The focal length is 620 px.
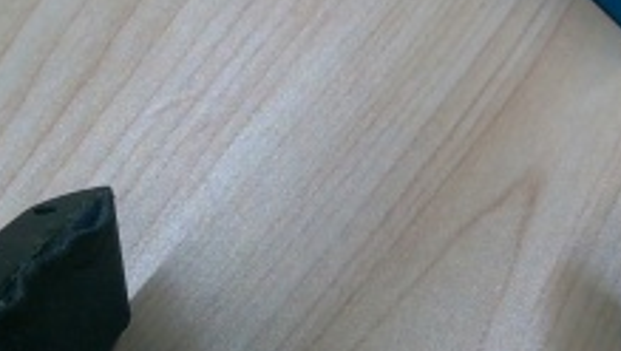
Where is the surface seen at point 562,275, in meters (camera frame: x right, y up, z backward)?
(0.043, -0.017, -0.101)

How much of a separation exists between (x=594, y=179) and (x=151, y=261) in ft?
0.262

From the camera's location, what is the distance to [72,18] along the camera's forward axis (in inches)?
5.18

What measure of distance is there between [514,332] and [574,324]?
0.40 inches

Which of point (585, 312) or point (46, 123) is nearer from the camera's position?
point (585, 312)

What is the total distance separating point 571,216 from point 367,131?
0.130ft

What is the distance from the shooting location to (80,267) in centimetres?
8.0

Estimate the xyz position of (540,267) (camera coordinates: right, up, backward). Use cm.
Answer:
(3.9, -1.6, -10.2)

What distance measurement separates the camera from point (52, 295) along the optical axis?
0.073 m

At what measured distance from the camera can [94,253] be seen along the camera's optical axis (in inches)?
3.31

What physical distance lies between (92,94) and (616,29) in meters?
0.106

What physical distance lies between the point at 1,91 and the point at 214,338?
66mm

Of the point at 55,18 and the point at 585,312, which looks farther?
the point at 55,18

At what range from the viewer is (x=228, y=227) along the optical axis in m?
0.107

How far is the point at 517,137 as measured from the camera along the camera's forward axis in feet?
0.377

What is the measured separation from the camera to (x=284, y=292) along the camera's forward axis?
101 mm

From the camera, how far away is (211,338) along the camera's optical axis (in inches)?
3.86

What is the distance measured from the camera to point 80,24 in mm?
131

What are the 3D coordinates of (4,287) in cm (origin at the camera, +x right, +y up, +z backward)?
(-3.3, -1.2, -6.7)

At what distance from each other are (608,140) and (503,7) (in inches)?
1.42
